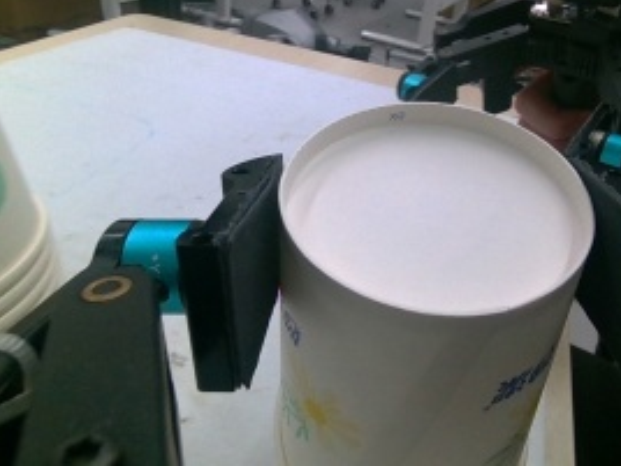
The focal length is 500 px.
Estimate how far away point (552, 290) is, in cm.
7.9
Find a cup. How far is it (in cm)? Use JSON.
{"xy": [436, 209], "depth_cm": 9.5}
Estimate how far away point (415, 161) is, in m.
0.108
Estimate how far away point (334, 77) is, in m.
0.542
